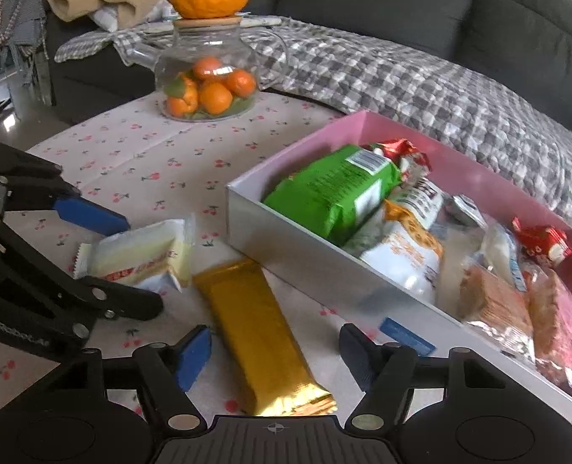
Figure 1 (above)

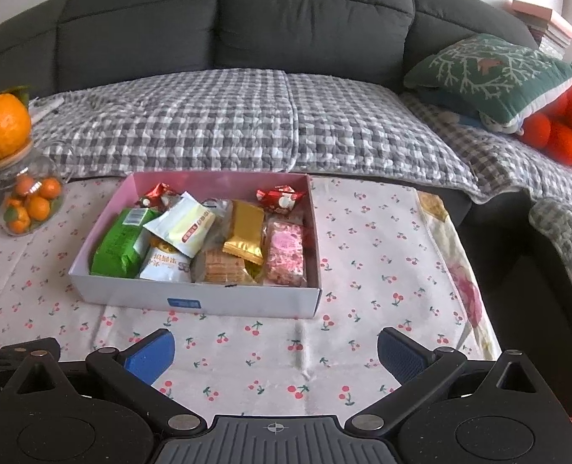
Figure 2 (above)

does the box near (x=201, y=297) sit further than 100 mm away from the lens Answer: yes
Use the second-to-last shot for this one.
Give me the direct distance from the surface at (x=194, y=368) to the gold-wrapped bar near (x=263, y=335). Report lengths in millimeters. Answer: Going straight from the surface at (x=194, y=368) to the gold-wrapped bar near (x=263, y=335) covers 51 mm.
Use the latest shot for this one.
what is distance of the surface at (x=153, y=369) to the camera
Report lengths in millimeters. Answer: The distance between the lens and the surface at (x=153, y=369) is 96 mm.
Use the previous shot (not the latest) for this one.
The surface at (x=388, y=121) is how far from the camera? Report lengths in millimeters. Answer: The depth at the surface at (x=388, y=121) is 285 mm.
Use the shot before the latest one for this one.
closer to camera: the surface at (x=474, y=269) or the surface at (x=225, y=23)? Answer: Comparing the surface at (x=474, y=269) with the surface at (x=225, y=23), the nearer to the camera is the surface at (x=474, y=269).
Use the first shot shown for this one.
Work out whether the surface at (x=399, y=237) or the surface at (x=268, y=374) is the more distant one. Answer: Depth comparison of the surface at (x=399, y=237) and the surface at (x=268, y=374): the farther is the surface at (x=399, y=237).
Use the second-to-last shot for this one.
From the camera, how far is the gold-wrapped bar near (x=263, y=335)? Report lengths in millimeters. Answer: Relative to the camera, the gold-wrapped bar near (x=263, y=335) sits at a depth of 149 mm.
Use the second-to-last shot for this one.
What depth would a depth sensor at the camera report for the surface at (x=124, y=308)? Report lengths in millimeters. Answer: The depth of the surface at (x=124, y=308) is 136 mm.
